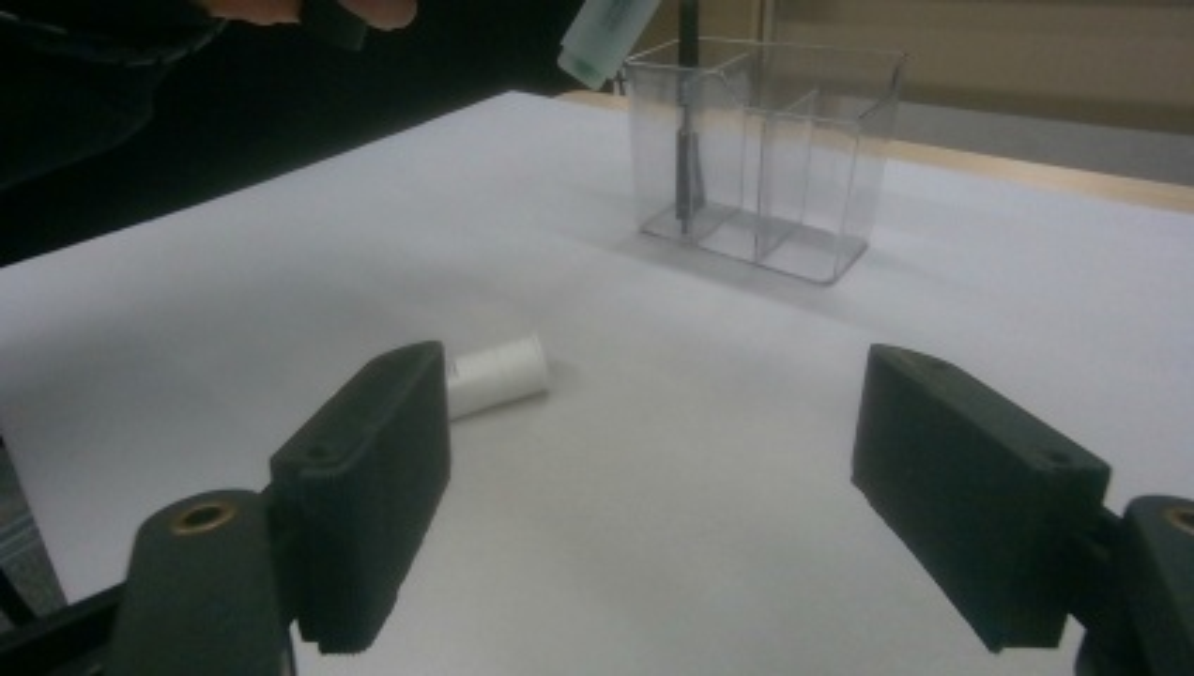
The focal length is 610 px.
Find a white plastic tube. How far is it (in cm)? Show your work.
Pixel: (499, 373)
Edge pixels: (486, 351), (502, 402)
Size in pixels = √((502 - 486)² + (402 - 351)²) = 53 px
True size ≈ 2.2 cm
Depth = focal length · true size / size in pixels = 610 · 2.2 / 53 = 25.3 cm
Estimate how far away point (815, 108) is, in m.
0.325
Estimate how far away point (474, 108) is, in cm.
62.7
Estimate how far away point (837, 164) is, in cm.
28.1
